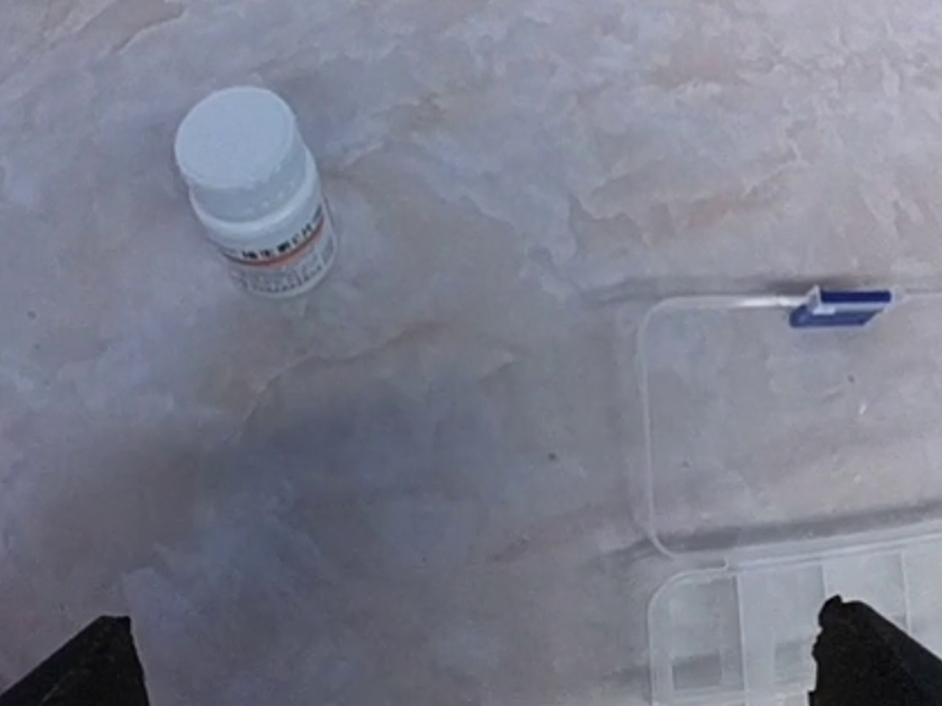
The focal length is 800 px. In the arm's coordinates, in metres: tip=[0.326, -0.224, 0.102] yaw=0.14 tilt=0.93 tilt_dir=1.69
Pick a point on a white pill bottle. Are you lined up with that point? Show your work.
White pill bottle: pixel (246, 163)
Where the gripper would land, going straight down: (466, 655)
Error right in the picture ≈ -0.049 m
Error up in the picture ≈ 0.102 m
Picture right, in the arm's axes = (cos(yaw), sin(yaw)) = (cos(0.14), sin(0.14)) = (0.990, 0.140)
Picture up, in the arm's axes = (-sin(yaw), cos(yaw)) = (-0.140, 0.990)
Move = error right × picture right + error up × picture up = -0.049 × (0.990, 0.140) + 0.102 × (-0.140, 0.990) = (-0.063, 0.094) m
New position = tip + move = (0.326, -0.224) + (-0.063, 0.094) = (0.263, -0.130) m
Length of the move = √((-0.063)² + 0.094²) = 0.113 m
Lined up (within 0.02 m)? 0.113 ≥ 0.02, so no
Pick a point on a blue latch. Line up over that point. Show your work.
Blue latch: pixel (844, 304)
Where the gripper would land, going straight down: (466, 655)
Error right in the picture ≈ 0.104 m
Error up in the picture ≈ 0.083 m
Picture right, in the arm's axes = (cos(yaw), sin(yaw)) = (cos(0.14), sin(0.14)) = (0.990, 0.140)
Picture up, in the arm's axes = (-sin(yaw), cos(yaw)) = (-0.140, 0.990)
Move = error right × picture right + error up × picture up = 0.104 × (0.990, 0.140) + 0.083 × (-0.140, 0.990) = (0.091, 0.097) m
New position = tip + move = (0.326, -0.224) + (0.091, 0.097) = (0.417, -0.127) m
Length of the move = √(0.091² + 0.097²) = 0.133 m
Lined up before moving (within 0.02 m)? 0.133 ≥ 0.02, so no
